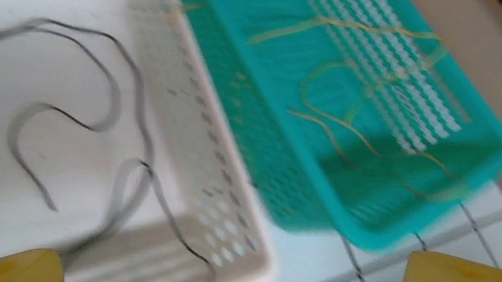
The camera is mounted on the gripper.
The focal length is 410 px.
Could the fingertips reach the white basket at 208,130 by traveling at most 10 centimetres in a straight line?
=> no
Judging by the camera view, is the teal basket at 240,99 within 60 centimetres of the gripper's fingertips, straight-line?
=> yes
